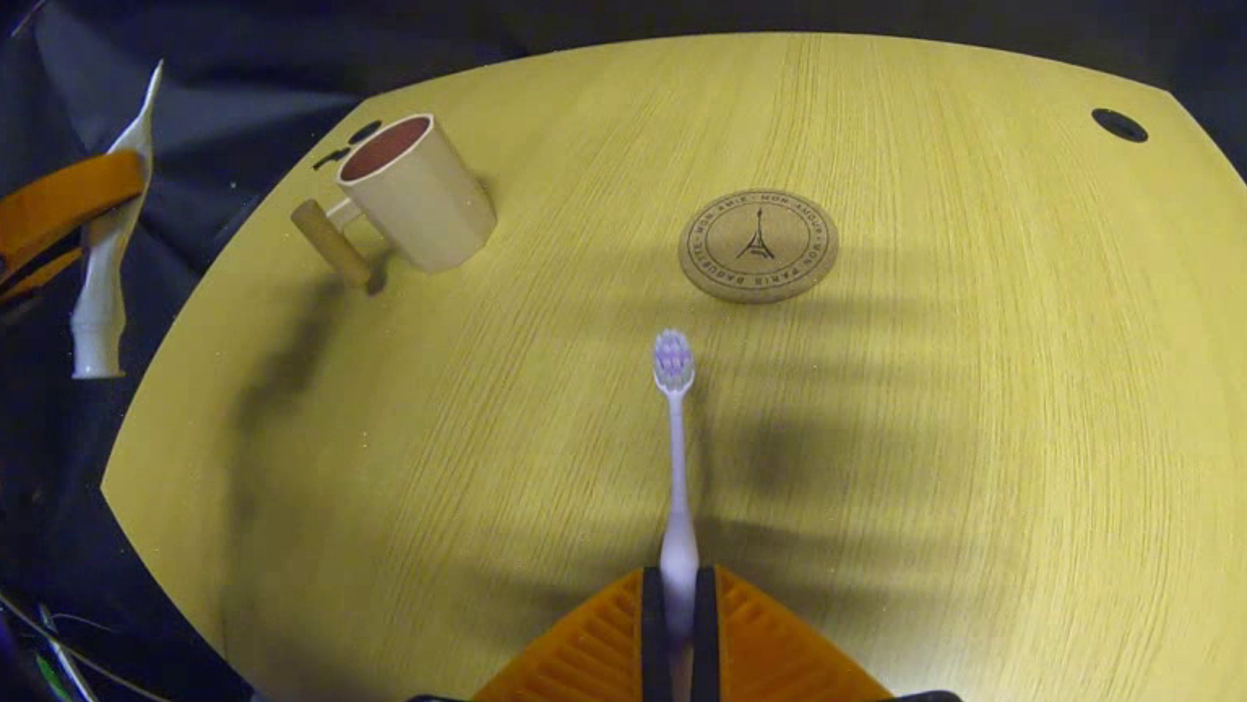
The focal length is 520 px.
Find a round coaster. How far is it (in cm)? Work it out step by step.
Position in the image: (760, 234)
Opposite edges: (681, 246), (837, 246)
Size in the image = 837 - 681 = 156 px
Physical size ≈ 8.5 cm
Depth = focal length × physical size / size in the image = 520 × 8.5 / 156 = 28.3 cm
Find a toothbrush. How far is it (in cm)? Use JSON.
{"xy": [674, 351], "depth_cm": 18.4}
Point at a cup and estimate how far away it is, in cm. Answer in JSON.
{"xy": [406, 181], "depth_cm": 26.1}
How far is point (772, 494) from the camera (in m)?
0.203
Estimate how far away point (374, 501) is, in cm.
24.3
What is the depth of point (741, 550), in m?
0.193
